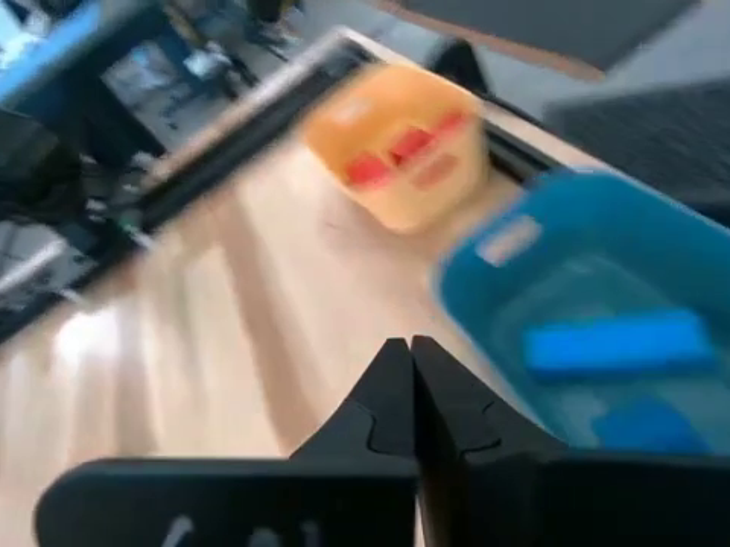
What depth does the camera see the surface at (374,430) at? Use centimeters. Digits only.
6.5
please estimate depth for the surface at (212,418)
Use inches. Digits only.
13.6
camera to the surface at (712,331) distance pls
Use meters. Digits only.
0.224
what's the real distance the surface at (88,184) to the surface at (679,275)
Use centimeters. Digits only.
56.3
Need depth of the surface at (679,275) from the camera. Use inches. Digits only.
9.0
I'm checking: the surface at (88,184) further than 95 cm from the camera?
No
